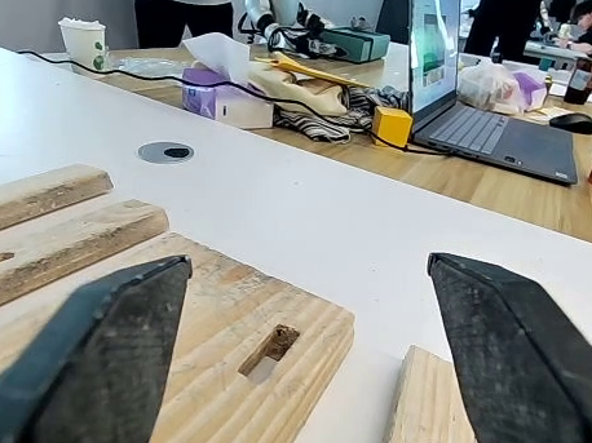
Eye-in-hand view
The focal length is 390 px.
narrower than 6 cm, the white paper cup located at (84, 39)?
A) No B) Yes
A

